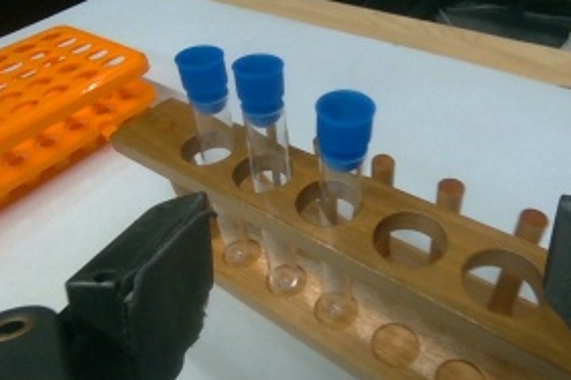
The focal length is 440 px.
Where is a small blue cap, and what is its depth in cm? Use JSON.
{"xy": [200, 59], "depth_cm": 14.7}
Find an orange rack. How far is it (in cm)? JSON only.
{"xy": [7, 116], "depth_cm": 27.7}
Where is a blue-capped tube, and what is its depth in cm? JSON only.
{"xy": [259, 70], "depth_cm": 13.7}
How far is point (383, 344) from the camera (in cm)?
18.8
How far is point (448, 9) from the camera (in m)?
1.90
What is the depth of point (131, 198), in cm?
28.6
